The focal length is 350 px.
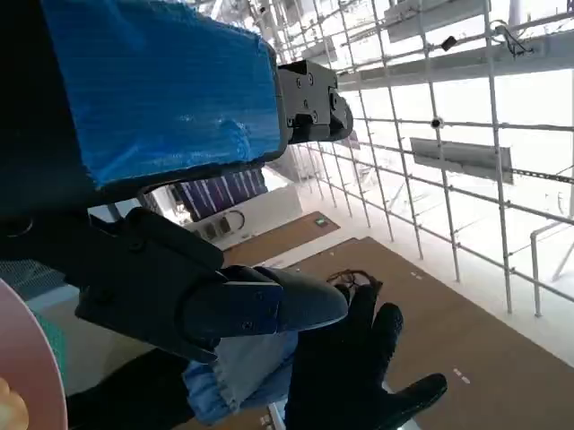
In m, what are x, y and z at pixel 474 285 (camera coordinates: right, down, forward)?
(1.392, 0.502, 2.574)

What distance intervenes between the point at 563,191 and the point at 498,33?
105.9 cm

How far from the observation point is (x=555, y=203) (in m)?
2.191

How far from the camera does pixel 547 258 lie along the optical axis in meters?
2.333

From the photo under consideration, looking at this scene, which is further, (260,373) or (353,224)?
(353,224)

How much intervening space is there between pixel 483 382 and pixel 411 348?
43.5 cm

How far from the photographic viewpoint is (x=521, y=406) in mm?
1652

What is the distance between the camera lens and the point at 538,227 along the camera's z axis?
7.606 feet

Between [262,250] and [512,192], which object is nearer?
[512,192]

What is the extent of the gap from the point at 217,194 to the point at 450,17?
216.3 centimetres

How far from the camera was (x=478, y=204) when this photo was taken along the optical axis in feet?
8.943

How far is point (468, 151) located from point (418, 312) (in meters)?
1.268

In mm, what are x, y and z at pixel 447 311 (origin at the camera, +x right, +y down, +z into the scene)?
(1090, 633, 2352)

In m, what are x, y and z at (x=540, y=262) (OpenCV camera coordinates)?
(1.731, 0.311, 2.369)

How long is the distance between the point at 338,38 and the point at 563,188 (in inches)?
103.99

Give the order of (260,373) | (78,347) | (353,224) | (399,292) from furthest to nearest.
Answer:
(353,224) > (399,292) > (78,347) > (260,373)

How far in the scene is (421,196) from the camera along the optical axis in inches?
131.00

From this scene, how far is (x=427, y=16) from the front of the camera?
8.484 feet

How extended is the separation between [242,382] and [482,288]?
6.661 ft

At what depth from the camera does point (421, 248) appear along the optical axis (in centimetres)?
323.0

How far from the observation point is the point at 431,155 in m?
3.038

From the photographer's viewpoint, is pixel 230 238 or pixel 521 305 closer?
pixel 521 305

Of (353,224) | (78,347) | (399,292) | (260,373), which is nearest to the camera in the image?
(260,373)
